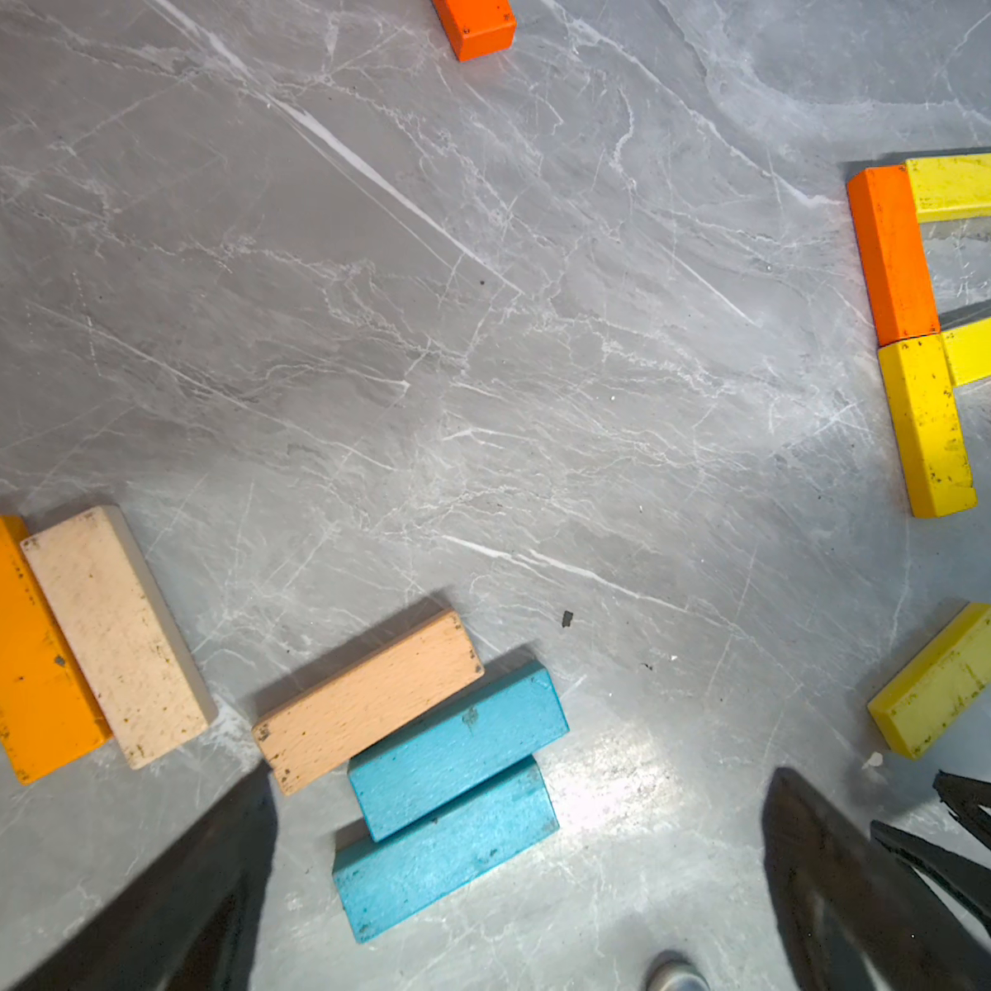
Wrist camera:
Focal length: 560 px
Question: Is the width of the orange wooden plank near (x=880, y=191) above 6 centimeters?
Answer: no

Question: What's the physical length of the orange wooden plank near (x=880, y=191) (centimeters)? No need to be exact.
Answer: 9

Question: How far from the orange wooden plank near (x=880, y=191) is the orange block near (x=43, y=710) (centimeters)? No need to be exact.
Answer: 44

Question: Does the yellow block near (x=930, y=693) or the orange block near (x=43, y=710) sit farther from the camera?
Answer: yellow block

